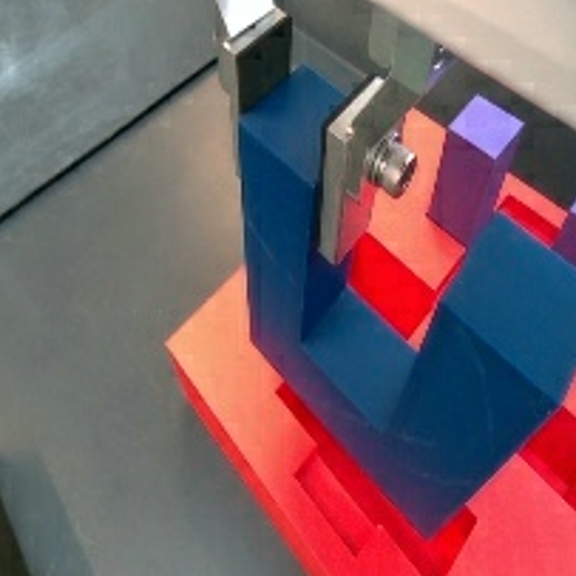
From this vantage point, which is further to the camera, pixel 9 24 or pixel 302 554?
pixel 9 24

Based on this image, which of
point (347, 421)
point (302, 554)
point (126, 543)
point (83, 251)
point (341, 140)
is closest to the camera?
point (341, 140)

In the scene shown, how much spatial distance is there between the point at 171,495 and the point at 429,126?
0.264 metres

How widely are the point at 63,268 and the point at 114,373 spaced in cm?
9.5

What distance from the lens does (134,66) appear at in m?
0.430

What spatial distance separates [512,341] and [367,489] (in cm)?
17.3

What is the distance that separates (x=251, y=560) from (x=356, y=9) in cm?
39.5

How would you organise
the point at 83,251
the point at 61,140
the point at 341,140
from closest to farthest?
the point at 341,140, the point at 83,251, the point at 61,140

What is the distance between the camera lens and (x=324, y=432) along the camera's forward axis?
273mm

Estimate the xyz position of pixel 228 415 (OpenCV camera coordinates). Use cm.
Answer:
(-3.2, 5.1, 23.6)

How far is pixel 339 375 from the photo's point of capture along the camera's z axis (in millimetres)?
175

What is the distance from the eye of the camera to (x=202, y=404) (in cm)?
25.4

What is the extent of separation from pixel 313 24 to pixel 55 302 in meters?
0.334

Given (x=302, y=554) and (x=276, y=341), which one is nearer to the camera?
(x=276, y=341)

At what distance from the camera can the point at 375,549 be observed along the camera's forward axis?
0.669 ft

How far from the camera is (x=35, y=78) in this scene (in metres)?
0.391

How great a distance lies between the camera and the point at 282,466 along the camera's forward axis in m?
0.223

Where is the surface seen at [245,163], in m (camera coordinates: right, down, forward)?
(-0.014, -0.030, 0.143)

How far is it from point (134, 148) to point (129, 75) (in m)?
0.059

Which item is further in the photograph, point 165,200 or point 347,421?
point 165,200

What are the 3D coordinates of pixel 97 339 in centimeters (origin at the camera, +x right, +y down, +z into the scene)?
(-14.1, 2.8, 32.4)

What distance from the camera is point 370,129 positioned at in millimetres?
113

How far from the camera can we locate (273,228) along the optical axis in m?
0.150
